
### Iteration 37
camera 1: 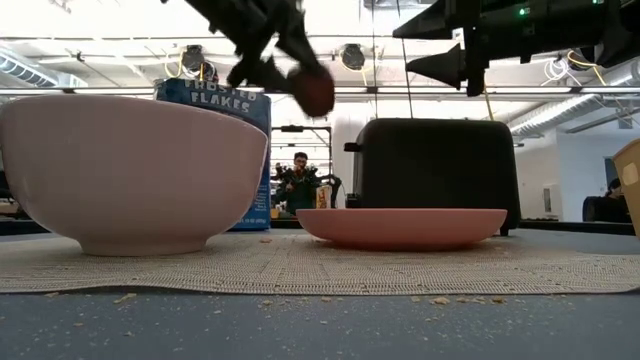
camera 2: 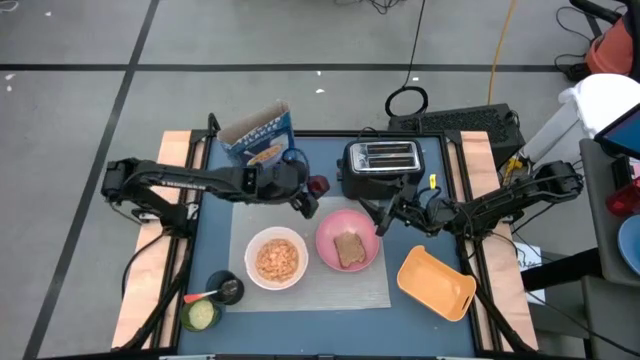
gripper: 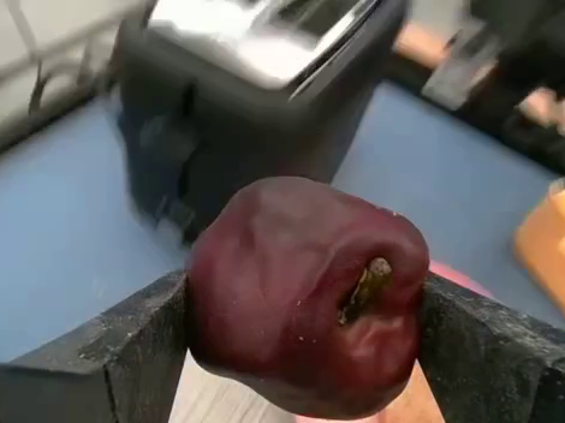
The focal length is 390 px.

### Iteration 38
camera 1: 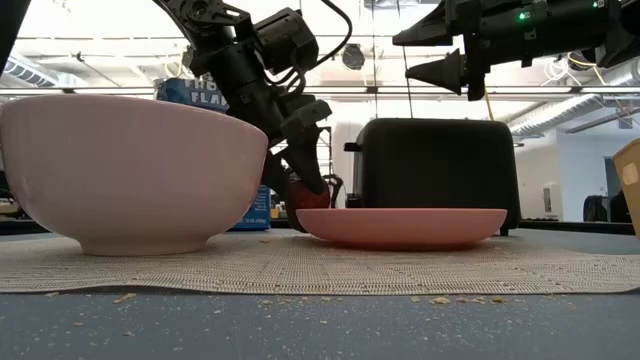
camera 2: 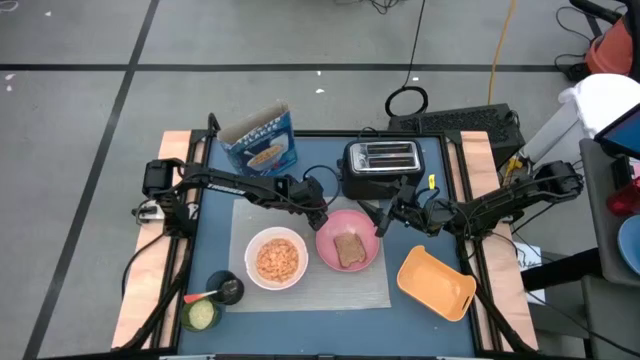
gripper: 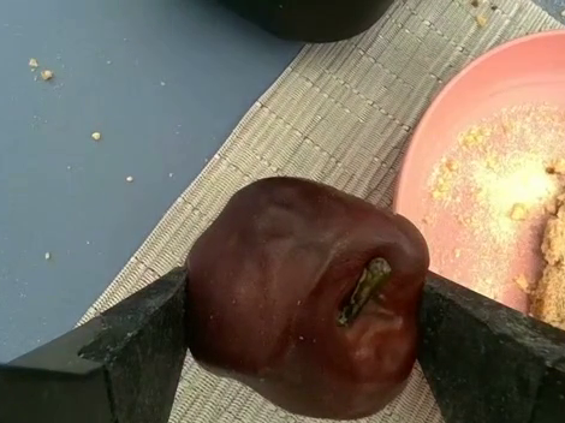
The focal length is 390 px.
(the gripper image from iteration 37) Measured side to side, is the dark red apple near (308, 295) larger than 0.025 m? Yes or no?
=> yes
